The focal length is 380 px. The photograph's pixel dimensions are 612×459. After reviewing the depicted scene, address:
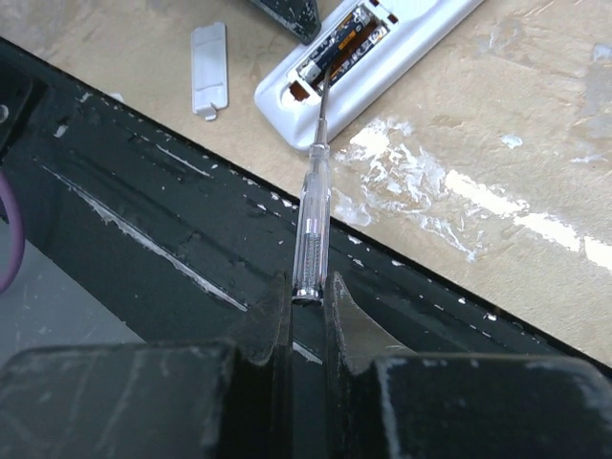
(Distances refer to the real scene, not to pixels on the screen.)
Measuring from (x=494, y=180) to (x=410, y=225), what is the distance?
0.143ft

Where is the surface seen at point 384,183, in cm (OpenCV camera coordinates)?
(3.6, -2.6, 19.0)

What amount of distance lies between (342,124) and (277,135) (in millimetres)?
42

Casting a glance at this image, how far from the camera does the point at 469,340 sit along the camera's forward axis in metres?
0.17

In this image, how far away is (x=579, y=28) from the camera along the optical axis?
0.559 feet

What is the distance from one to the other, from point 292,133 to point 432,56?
0.08 metres

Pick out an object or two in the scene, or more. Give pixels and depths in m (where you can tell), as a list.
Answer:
- clear-handled screwdriver (314, 210)
- small flat white battery cover (209, 67): 0.228 m
- black rail (143, 191): 0.229 m

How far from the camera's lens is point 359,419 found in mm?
40

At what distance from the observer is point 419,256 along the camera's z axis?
0.18 meters

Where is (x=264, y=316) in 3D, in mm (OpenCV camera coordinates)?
(-12, 21, 96)

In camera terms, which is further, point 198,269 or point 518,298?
point 198,269

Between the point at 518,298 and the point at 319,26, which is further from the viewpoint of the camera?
the point at 319,26

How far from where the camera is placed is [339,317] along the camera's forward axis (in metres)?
0.10

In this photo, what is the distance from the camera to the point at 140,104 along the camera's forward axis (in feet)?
0.80

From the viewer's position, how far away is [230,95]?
22.3 cm

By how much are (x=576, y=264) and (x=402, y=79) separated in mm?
119

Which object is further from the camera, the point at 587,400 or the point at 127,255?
the point at 127,255

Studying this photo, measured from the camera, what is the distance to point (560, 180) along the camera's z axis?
16.6cm
